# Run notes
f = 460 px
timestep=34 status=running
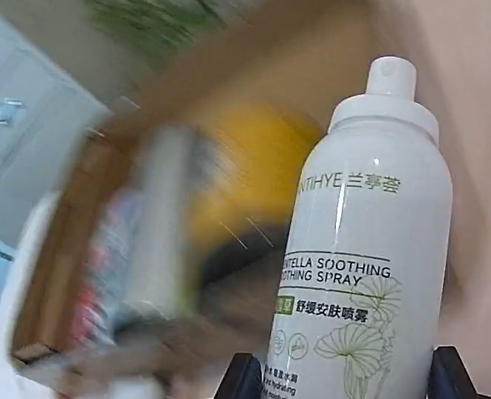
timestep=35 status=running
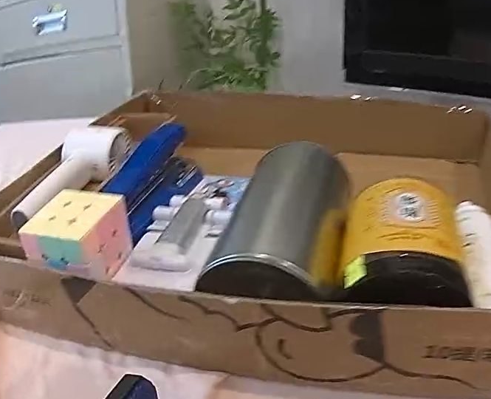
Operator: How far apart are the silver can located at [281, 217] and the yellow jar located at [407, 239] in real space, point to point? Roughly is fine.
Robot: 88 millimetres.
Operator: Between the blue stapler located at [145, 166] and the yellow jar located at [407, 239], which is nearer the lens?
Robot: The yellow jar.
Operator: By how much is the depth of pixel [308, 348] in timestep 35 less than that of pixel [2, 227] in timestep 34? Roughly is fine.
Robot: 1131 millimetres.
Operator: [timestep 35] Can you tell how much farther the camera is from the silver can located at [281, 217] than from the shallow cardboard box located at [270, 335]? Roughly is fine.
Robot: 60 millimetres.
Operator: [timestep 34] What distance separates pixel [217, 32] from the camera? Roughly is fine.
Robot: 517 millimetres.
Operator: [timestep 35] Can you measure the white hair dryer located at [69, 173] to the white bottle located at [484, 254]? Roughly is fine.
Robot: 381 millimetres.
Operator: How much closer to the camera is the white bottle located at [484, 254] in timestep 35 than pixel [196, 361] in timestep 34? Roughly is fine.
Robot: 48 millimetres.
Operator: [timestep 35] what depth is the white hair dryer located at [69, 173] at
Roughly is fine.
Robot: 432 millimetres.
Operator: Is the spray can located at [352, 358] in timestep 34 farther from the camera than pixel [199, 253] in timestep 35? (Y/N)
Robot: N.
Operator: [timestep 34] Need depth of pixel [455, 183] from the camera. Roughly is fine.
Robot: 290 millimetres.
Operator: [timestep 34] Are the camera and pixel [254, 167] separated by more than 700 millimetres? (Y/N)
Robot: N.
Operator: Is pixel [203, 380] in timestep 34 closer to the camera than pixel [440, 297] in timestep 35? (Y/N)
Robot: N.
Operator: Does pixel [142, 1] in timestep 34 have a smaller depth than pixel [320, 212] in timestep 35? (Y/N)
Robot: N.
